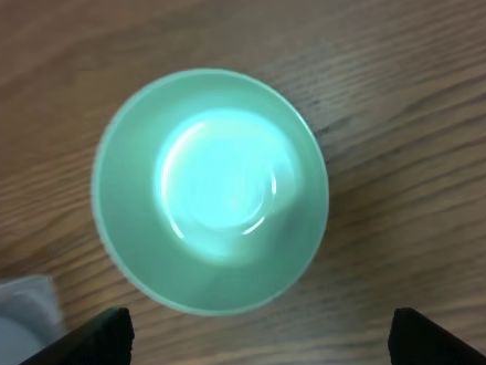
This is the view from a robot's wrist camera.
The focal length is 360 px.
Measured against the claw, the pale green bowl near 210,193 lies left.
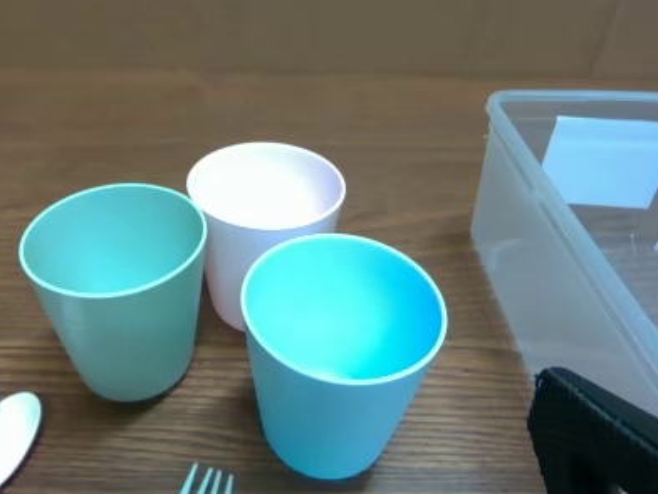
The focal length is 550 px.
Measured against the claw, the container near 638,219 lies right.
